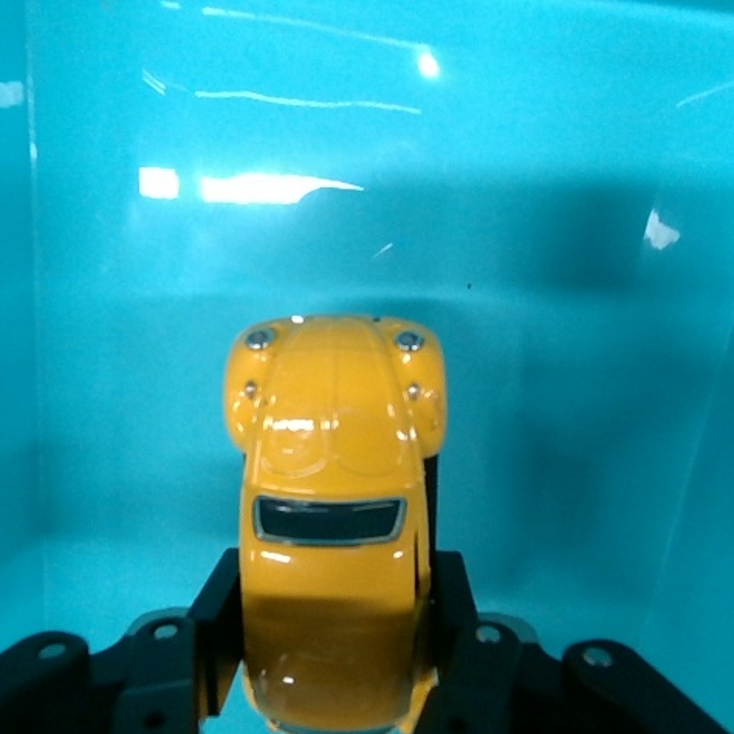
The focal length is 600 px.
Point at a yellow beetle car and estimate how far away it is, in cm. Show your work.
Location: (336, 510)
Opposite edges: (240, 528), (429, 528)
Apparent size = 429 - 240 = 189 px
Actual size ~ 3.9 cm
Distance = focal length * actual size / apparent size = 600 * 3.9 / 189 = 12.4 cm
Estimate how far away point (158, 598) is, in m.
0.22
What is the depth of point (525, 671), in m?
0.11
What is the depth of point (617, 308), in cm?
18.6
